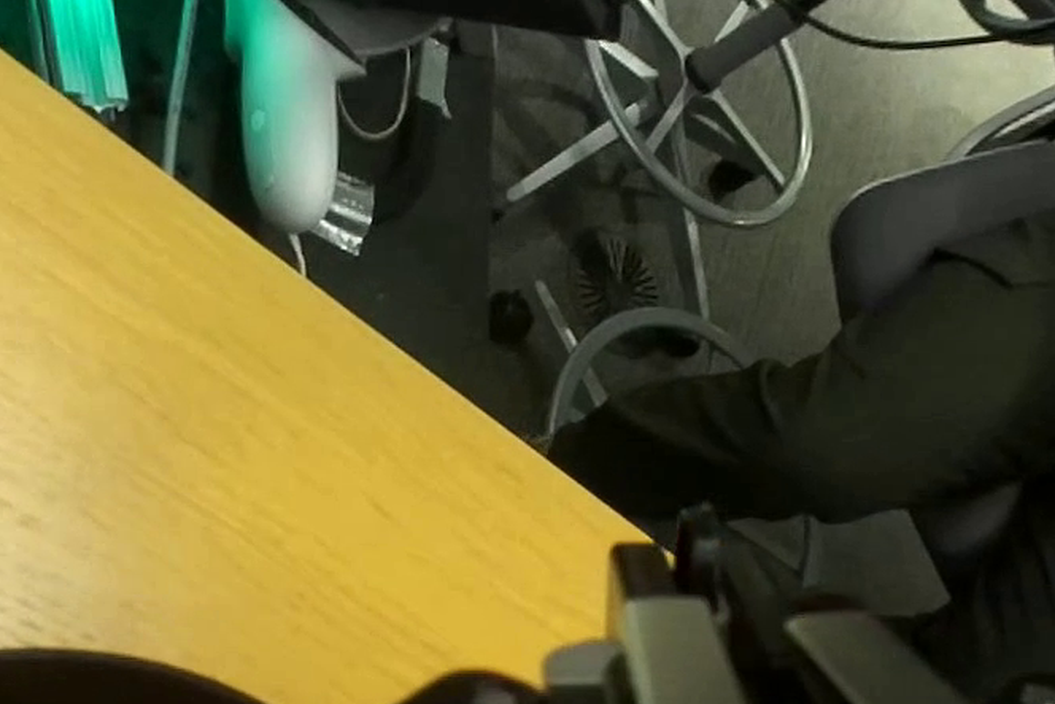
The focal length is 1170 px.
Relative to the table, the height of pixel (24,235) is 0.000 m.
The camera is 0.257 m above the table.
